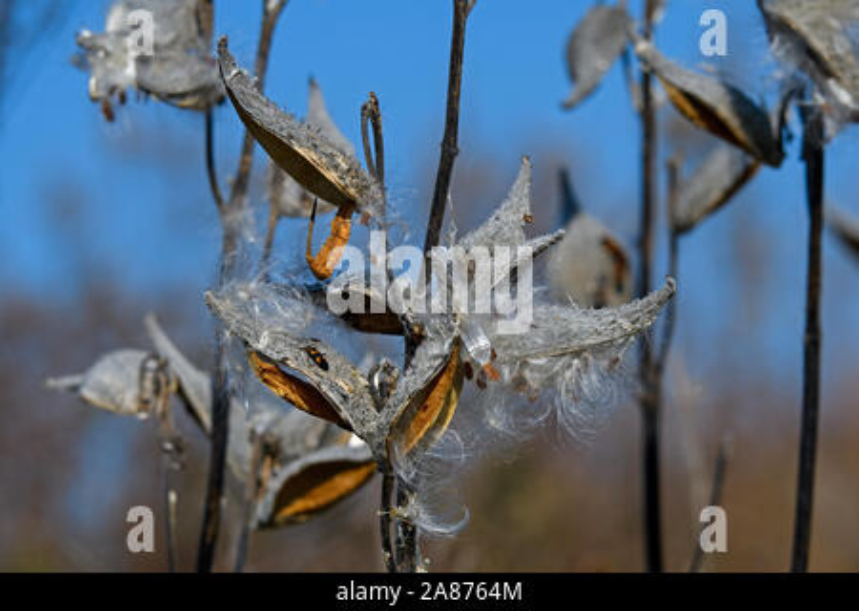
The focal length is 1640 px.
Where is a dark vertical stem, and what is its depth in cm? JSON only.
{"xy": [810, 340], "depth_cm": 80.8}
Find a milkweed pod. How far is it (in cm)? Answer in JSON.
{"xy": [583, 329], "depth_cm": 62.8}
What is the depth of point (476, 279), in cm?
62.6
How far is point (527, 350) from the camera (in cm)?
62.8
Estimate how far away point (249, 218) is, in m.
0.87
